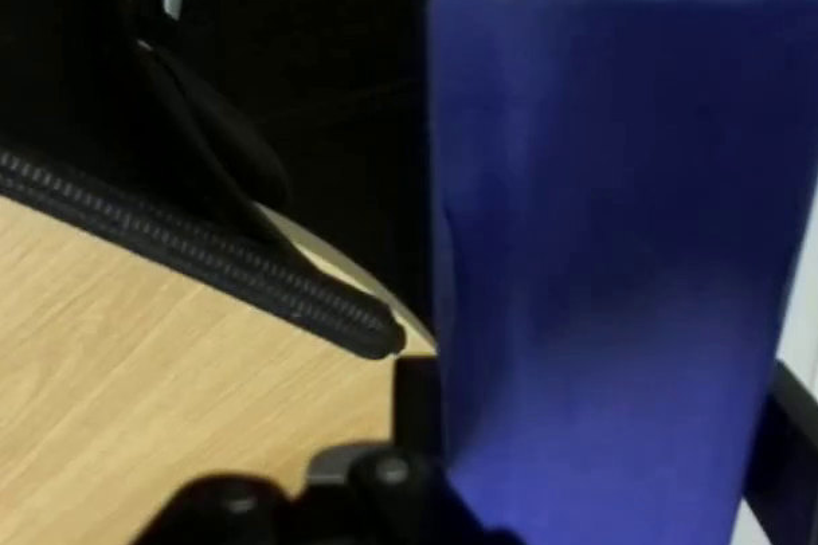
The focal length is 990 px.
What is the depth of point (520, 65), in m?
0.126
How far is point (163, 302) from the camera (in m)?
0.598
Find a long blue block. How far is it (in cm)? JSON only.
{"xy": [640, 42], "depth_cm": 12.2}
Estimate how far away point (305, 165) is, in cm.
140.7
